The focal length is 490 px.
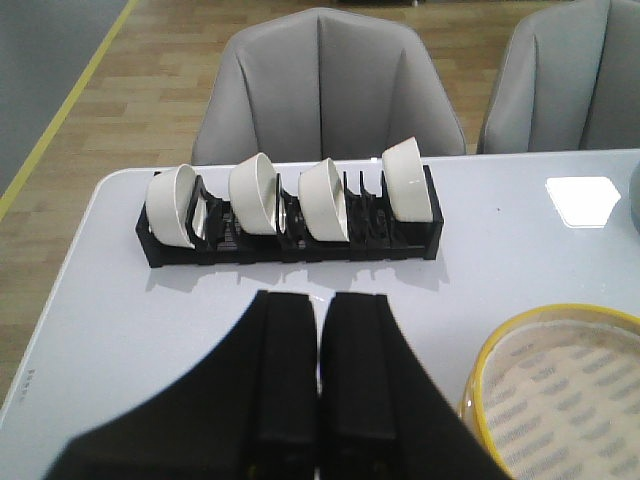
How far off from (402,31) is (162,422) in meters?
0.913

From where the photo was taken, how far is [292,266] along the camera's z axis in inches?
27.04

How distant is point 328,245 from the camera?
684 mm

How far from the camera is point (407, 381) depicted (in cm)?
8.5

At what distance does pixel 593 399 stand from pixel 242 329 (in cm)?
45.8

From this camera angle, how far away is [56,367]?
0.585 metres

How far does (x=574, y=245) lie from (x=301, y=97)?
1.736 feet

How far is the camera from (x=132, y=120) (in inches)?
95.24

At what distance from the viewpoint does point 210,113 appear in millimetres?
861

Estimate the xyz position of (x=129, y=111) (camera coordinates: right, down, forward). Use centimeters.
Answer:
(-96.1, -53.3, 247.9)

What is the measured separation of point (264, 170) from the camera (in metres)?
0.685

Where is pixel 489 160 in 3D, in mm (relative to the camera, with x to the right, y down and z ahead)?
(288, -97, 839)

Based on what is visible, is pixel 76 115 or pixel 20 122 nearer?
pixel 20 122

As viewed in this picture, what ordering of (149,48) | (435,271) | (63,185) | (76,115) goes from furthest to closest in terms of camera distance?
(149,48) > (76,115) > (63,185) > (435,271)

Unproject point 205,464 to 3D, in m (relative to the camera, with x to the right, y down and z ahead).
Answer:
(-0.014, 0.030, 0.060)

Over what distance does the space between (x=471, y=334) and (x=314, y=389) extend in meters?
0.567

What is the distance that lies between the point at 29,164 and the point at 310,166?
1.828 meters

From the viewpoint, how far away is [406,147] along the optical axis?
2.066 feet

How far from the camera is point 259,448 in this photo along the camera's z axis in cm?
7.2

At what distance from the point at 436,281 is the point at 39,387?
0.501 meters

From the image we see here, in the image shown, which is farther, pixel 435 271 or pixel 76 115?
pixel 76 115

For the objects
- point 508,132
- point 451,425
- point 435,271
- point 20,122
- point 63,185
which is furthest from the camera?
point 20,122

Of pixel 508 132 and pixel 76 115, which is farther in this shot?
pixel 76 115
